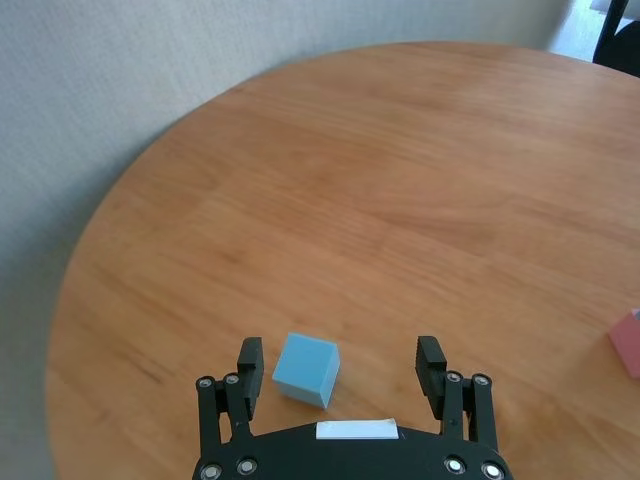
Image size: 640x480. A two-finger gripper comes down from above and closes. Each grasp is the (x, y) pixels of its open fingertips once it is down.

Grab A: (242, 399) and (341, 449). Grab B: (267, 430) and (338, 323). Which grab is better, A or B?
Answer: B

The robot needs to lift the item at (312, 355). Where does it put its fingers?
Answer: [[270, 363], [350, 388]]

